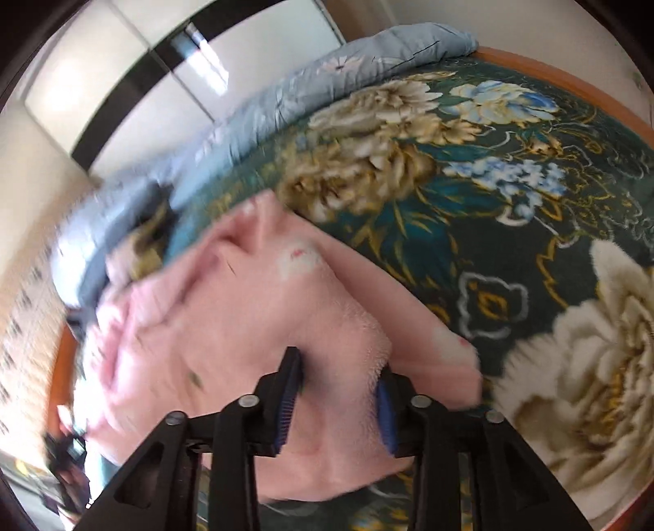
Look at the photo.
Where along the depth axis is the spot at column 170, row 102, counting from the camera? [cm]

Roughly 109.8 cm.

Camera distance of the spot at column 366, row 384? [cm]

Roughly 10.3 cm.

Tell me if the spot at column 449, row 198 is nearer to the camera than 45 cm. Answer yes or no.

Yes.

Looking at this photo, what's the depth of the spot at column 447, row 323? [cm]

Roughly 16.4 cm.

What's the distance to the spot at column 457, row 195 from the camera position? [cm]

Roughly 21.1 cm.

